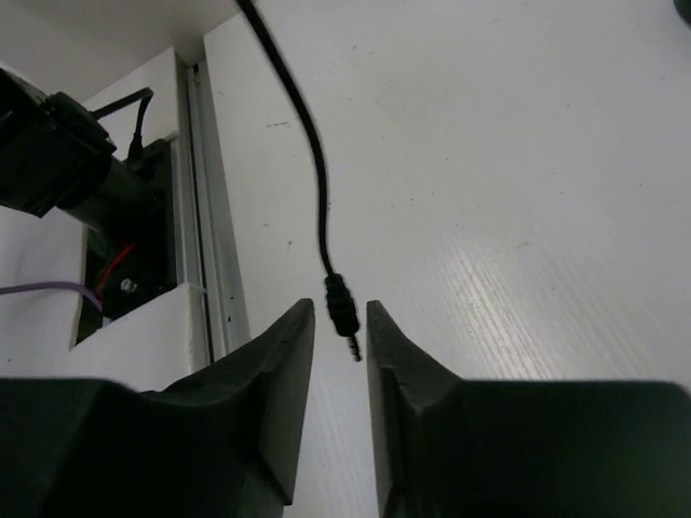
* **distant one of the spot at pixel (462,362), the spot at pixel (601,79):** the spot at pixel (601,79)
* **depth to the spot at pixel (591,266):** 226 mm
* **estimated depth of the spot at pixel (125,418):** 37 mm
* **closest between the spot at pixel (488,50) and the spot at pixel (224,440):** the spot at pixel (224,440)
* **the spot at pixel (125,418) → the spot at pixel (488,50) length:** 371 mm
